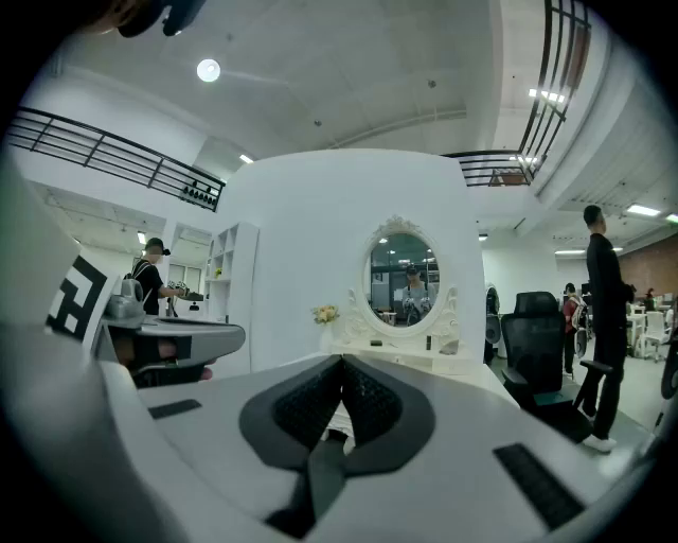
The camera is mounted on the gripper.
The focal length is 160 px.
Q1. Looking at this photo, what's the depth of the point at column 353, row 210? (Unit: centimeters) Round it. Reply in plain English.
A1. Roughly 113 centimetres.

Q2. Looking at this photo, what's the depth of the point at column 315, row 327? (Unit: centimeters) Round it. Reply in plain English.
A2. Roughly 113 centimetres.

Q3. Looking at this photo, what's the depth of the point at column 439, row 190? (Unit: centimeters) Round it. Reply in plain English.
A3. Roughly 85 centimetres.

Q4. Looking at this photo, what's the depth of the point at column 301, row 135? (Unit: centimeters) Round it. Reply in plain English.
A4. Roughly 388 centimetres.

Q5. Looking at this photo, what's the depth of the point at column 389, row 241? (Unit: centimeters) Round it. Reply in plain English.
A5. Roughly 98 centimetres.

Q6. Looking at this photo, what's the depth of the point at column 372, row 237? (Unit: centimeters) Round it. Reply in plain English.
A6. Roughly 98 centimetres.

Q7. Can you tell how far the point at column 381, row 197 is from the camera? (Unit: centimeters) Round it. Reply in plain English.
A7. About 103 centimetres from the camera.

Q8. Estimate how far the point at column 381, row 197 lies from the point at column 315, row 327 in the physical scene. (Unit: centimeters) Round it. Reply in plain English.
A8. Roughly 104 centimetres.

